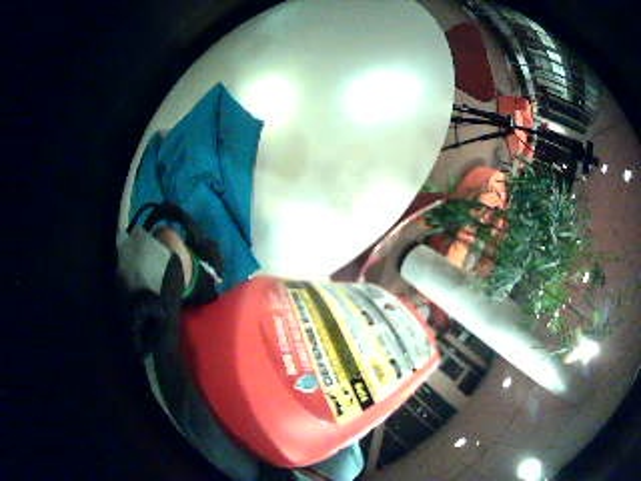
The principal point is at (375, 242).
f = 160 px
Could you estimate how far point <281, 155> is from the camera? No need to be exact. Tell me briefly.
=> The camera sees point <281, 155> at a depth of 196 mm.
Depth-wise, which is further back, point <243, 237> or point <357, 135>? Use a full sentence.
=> Of point <243, 237> and point <357, 135>, the one sitting further away is point <357, 135>.
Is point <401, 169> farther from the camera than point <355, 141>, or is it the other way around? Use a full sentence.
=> Looking at point <401, 169> and point <355, 141>, the one further back is point <401, 169>.
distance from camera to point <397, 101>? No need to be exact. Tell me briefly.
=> In camera coordinates, point <397, 101> has a depth of 251 mm.
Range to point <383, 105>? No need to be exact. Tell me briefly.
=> From the lens, point <383, 105> is about 242 mm away.
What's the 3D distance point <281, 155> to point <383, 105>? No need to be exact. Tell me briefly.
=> Going straight from point <281, 155> to point <383, 105> covers 211 mm.
